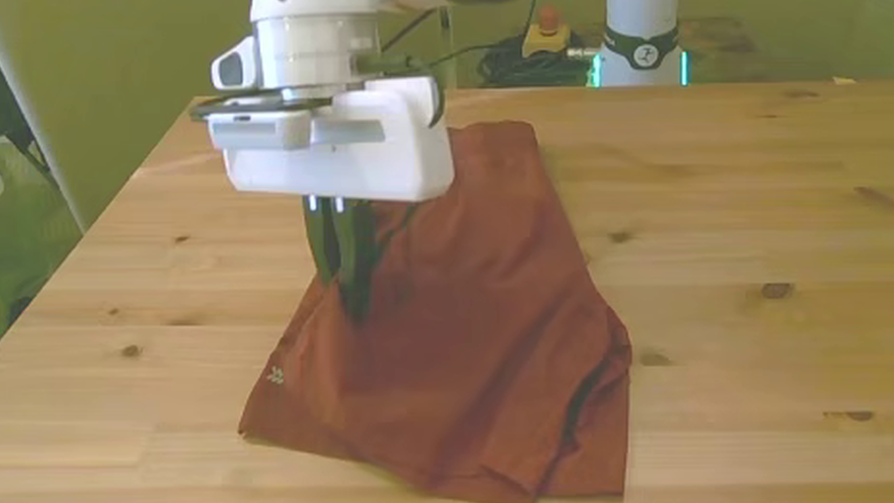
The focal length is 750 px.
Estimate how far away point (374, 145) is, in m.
0.502
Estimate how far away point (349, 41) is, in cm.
50.8
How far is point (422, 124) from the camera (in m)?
0.489
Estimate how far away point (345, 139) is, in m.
0.516
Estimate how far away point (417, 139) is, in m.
0.484
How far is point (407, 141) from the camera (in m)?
0.486
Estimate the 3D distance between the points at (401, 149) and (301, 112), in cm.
9.4
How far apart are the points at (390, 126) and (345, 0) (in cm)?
9.1
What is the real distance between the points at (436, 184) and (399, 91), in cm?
6.6
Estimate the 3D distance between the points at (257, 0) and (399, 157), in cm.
14.5
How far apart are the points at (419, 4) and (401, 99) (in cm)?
11.3
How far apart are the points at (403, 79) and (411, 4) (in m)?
0.097
